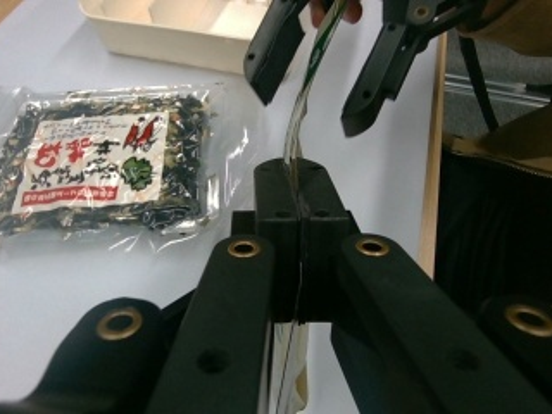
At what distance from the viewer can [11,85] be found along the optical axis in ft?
1.259

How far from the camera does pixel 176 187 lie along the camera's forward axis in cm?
29.4

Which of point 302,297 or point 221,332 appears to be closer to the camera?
point 221,332

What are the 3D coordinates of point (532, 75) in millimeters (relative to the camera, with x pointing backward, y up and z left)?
(-1316, 457, -886)

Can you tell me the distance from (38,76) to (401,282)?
0.452m

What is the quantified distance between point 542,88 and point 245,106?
1353 mm

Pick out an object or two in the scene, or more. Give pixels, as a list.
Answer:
- pouch (295,140)

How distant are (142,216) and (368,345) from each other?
0.791ft

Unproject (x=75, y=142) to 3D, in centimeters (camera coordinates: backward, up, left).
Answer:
(-31.9, 5.6, 17.5)

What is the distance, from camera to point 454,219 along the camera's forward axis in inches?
13.89

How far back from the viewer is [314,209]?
8.8cm

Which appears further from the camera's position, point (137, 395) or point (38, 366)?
point (38, 366)

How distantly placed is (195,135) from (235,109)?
0.047 metres

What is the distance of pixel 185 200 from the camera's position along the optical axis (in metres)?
0.289

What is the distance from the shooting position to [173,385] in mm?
48

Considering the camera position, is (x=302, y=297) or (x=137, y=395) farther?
(x=302, y=297)

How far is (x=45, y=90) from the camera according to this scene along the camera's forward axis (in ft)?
1.240

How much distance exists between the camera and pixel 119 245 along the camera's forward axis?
28.5 cm
